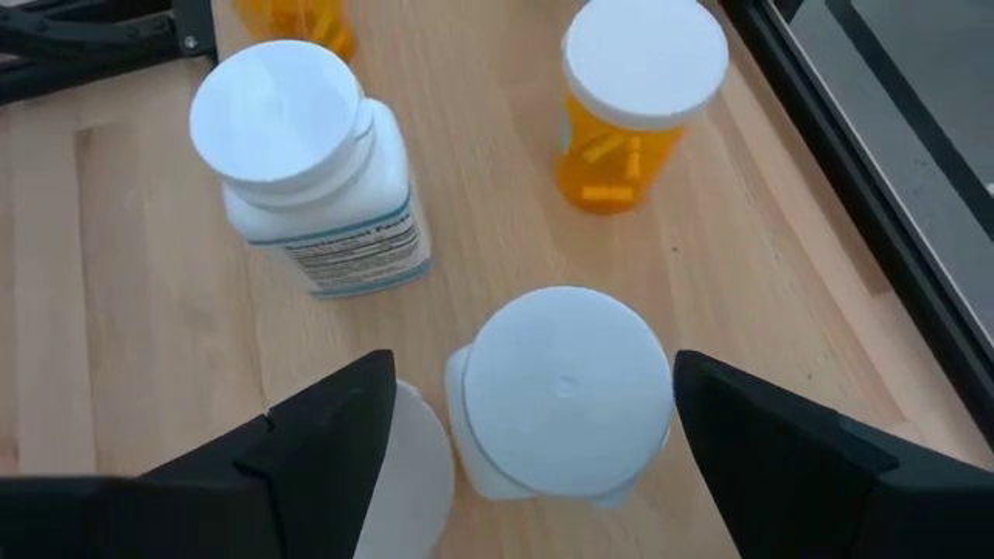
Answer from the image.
the white bottle at pixel (298, 140) approach depth from the gripper tips ... 0.020 m.
Euclidean distance to the orange medicine bottle at pixel (643, 45) from fingertips ... 0.096 m.
L/R offset from the jaws to the round white cap at pixel (567, 382) ... Right by 0.003 m.
lateral correction for the white bottle at pixel (298, 140) ... Left.
